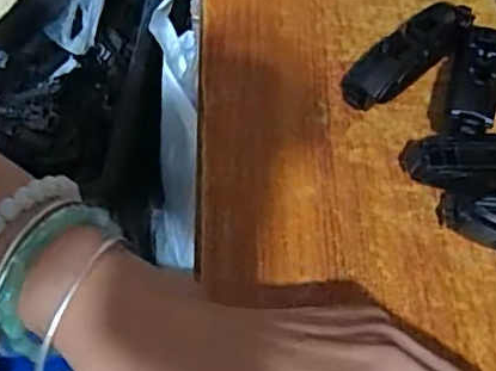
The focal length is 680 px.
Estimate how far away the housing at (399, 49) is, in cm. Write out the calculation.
Edge pixels: (344, 102), (469, 8)
Physical size ≈ 7.0 cm
Size in the image = √((469 - 344)² + (102 - 8)²) = 156 px
Distance from the camera = focal length · physical size / size in the image = 680 · 7.0 / 156 = 30.5 cm
